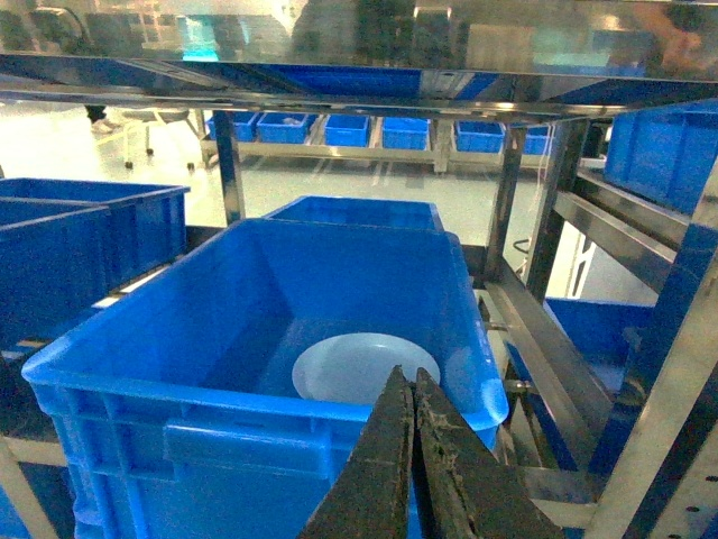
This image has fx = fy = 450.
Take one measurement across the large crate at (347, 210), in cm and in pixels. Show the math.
True size ≈ 33.6 cm
Edge pixels: (282, 206), (439, 217)
Size in pixels = √((439 - 282)² + (217 - 206)²) = 157 px
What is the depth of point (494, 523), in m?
0.060
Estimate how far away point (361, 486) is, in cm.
6.6
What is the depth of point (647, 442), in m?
0.380
